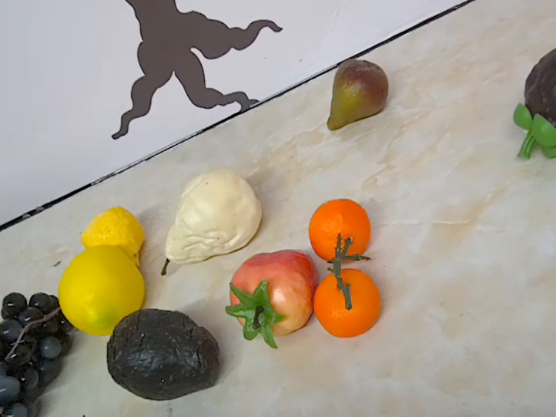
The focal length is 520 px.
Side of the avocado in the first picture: left.
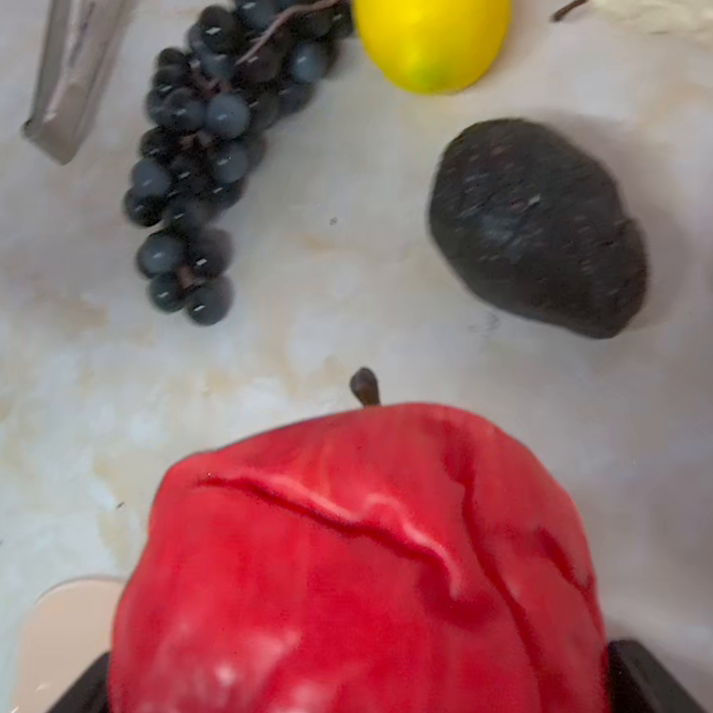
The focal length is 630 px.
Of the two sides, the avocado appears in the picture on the right.
